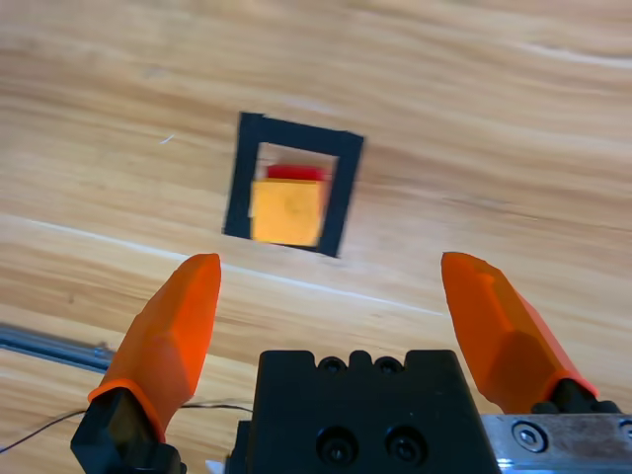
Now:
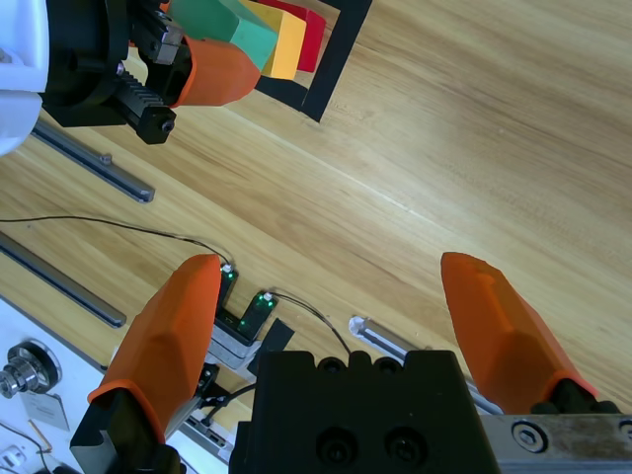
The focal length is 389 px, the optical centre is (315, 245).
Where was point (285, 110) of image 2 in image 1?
[300, 254]
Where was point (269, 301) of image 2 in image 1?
hidden
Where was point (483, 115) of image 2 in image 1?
[491, 217]
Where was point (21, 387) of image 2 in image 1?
out of view
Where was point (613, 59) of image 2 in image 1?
[584, 152]
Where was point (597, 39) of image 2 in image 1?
[567, 140]
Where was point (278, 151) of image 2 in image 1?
[301, 294]
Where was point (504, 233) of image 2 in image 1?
[539, 312]
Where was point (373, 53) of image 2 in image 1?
[378, 187]
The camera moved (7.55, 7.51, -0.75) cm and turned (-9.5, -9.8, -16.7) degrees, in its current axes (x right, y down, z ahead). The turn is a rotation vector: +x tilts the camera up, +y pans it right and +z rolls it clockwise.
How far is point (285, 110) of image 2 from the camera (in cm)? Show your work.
Match in image 1: (300, 254)
Lens distortion: small
Corrected for the turn = (300, 254) rotated by (9.5, 9.8, 16.7) degrees = (374, 195)
Shift in x = 374 - 285 = 89 px
Pixels from centre = 374 - 315 = 59 px
Depth = (focal length * move right - pixels from centre * move ahead) / shift = (389 * 7.55 - 59 * (-0.75)) / 89 = (2936.95 - (-44.25)) / 89 = 2981.2 / 89 = 33.5 cm
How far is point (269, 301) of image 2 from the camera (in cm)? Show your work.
Match in image 1: hidden, so can't triangulate
Estimated depth: about 39.7 cm
